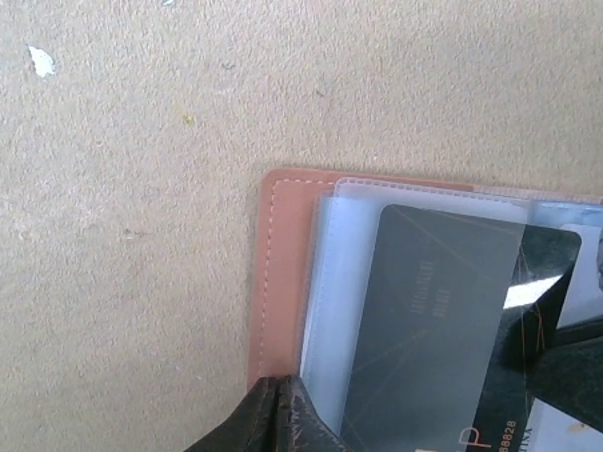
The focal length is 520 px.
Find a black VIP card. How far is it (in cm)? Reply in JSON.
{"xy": [467, 290], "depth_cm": 14.1}
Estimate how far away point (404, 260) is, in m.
0.14
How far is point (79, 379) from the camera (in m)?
0.14
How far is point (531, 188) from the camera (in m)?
0.15
